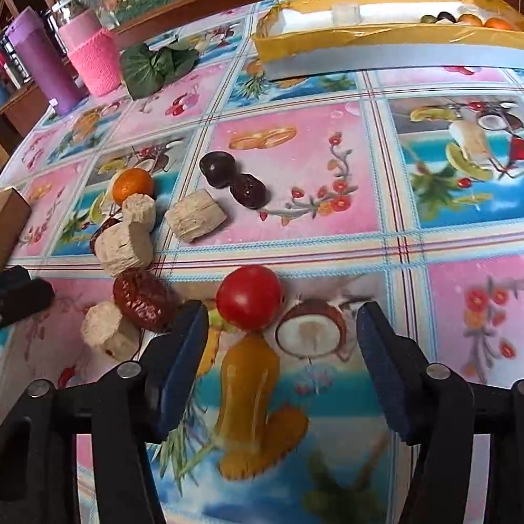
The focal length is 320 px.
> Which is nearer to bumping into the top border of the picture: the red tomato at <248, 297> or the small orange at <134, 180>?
the small orange
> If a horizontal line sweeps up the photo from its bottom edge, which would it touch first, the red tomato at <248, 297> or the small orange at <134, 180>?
the red tomato
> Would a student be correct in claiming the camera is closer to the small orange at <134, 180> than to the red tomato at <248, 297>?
no
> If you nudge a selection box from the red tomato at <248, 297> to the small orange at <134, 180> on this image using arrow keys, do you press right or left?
left
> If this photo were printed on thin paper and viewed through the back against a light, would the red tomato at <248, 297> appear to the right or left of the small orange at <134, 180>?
left
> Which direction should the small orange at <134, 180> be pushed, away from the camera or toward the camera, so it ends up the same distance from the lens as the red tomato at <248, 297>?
toward the camera
